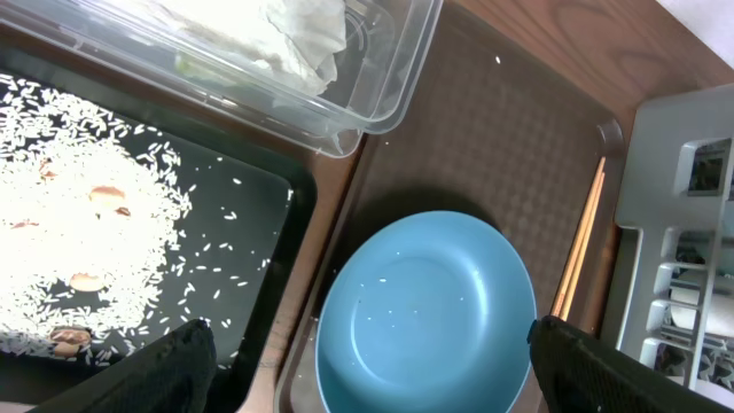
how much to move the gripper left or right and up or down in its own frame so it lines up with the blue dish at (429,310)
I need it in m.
right by 0.055 m and down by 0.161 m
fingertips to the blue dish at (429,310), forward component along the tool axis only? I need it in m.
around 0.193 m
